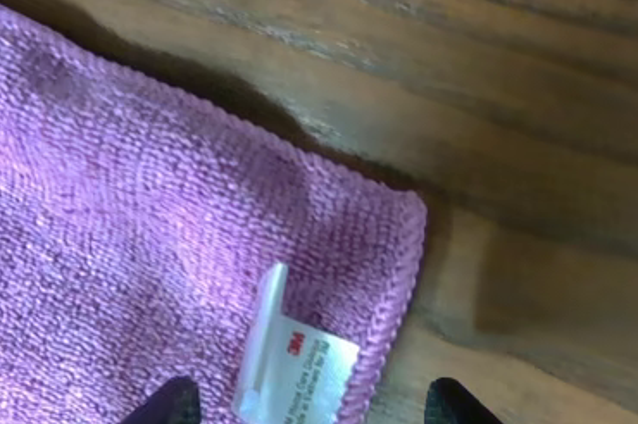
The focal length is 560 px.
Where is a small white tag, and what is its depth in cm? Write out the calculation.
Position in the image: (300, 359)
Edge pixels: (247, 340), (348, 374)
Size in pixels = sqrt((348 - 247)**2 + (374 - 340)**2) = 107 px
Actual size ~ 2.2 cm
Depth = focal length * actual size / size in pixels = 560 * 2.2 / 107 = 11.5 cm
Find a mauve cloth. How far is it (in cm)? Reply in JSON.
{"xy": [31, 218], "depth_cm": 12.3}
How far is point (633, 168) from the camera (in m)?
0.095
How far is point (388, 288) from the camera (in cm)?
10.6
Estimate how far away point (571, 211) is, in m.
0.099
